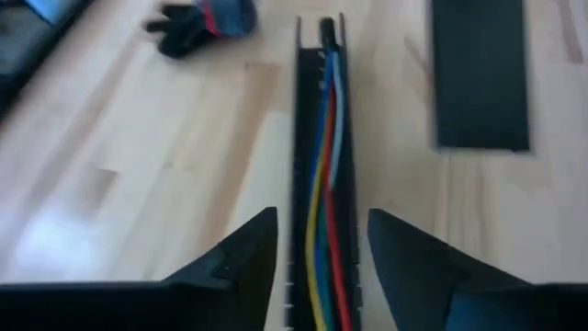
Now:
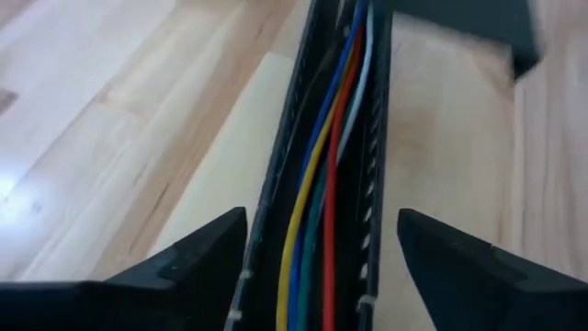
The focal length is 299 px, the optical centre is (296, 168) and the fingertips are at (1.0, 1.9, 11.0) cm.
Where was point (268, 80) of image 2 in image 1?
[273, 130]
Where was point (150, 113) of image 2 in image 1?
[200, 169]
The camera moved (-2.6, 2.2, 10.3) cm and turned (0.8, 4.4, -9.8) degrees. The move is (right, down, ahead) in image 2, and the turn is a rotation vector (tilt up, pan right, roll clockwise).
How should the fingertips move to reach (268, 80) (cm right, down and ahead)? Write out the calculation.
Match in image 1: (273, 130)
Lens distortion: small
With the camera's turn undone = (273, 130) rotated by (-0.8, -4.4, 9.8) degrees = (256, 129)
Shift in y = 129 - 80 = 49 px
Pixels from centre = 129 - 168 = -39 px
Depth = (focal length * move down - pixels from centre * move ahead) / shift = (299 * 2.2 - (-39) * 10.3) / 49 = (657.8 - (-401.7)) / 49 = 1059.5 / 49 = 21.6 cm
Right of the camera = (x - centre x) * depth / focal length = (268 - 296) * 21.6 / 299 = -2.0 cm
Down from the camera = (y - centre y) * depth / focal length = (80 - 168) * 21.6 / 299 = -6.4 cm
Offset = (right, down, depth) - fingertips = (-2.0, -6.4, 21.6) - (1.0, 1.9, 11.0) = (-3.0, -8.3, 10.6) cm
Between the fingers? no
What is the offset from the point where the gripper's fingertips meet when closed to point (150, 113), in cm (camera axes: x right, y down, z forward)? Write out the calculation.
Match in image 1: (200, 169)
Lens distortion: small
With the camera's turn undone = (200, 169) rotated by (-0.8, -4.4, 9.8) degrees = (175, 154)
Shift in y = 154 - 113 = 41 px
Pixels from centre = 154 - 168 = -14 px
Depth = (focal length * move down - pixels from centre * move ahead) / shift = (299 * 2.2 - (-14) * 10.3) / 41 = (657.8 - (-144.2)) / 41 = 802 / 41 = 19.6 cm
Right of the camera = (x - centre x) * depth / focal length = (150 - 296) * 19.6 / 299 = -9.6 cm
Down from the camera = (y - centre y) * depth / focal length = (113 - 168) * 19.6 / 299 = -3.6 cm
Offset = (right, down, depth) - fingertips = (-9.6, -3.6, 19.6) - (1.0, 1.9, 11.0) = (-10.6, -5.5, 8.6) cm
Between the fingers? no
